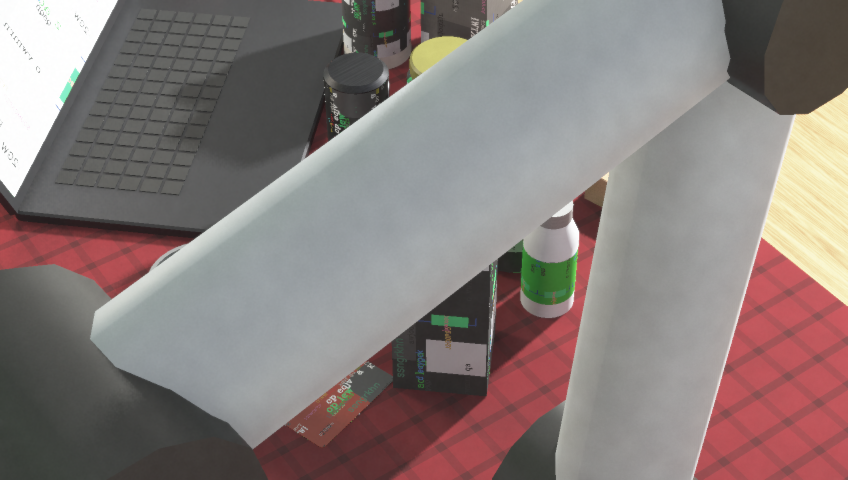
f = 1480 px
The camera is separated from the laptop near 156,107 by 1.36 metres.
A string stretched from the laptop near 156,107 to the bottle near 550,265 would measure 0.43 metres.
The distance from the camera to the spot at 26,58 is 1.32 metres.
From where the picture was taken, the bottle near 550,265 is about 1.14 metres away.
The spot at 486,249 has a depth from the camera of 0.60 metres.
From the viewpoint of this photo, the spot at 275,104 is 1.36 metres away.
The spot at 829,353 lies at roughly 1.15 metres from the camera.
